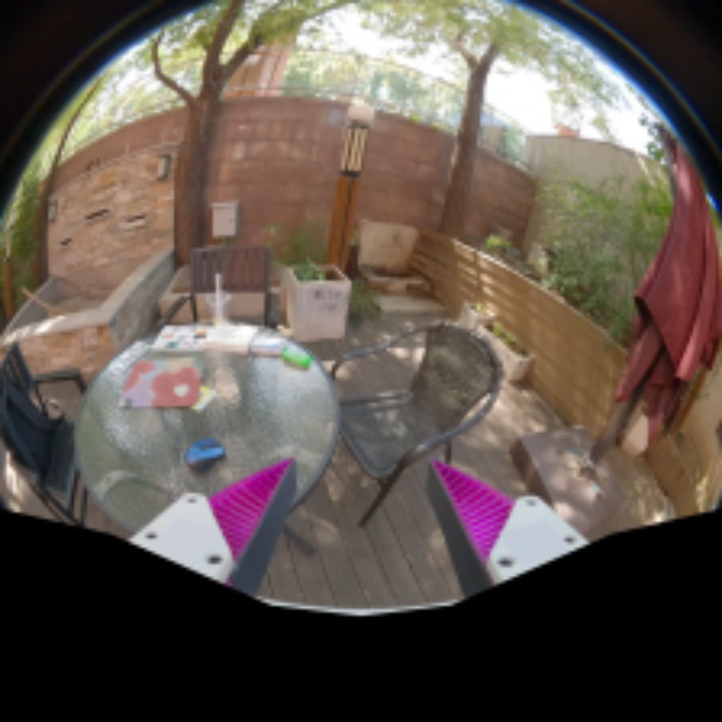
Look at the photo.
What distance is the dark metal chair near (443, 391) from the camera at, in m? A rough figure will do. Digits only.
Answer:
1.2
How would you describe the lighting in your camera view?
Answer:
Bright daylight with dappled shade
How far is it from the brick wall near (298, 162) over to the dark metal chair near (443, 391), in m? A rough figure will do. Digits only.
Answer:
3.3
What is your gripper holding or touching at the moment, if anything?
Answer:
My gripper is open and isn't holding anything.
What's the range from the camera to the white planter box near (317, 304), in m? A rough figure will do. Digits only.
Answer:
2.1
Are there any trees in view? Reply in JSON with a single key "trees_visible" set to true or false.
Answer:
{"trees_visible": true}
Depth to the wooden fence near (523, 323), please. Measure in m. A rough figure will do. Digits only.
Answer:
2.3
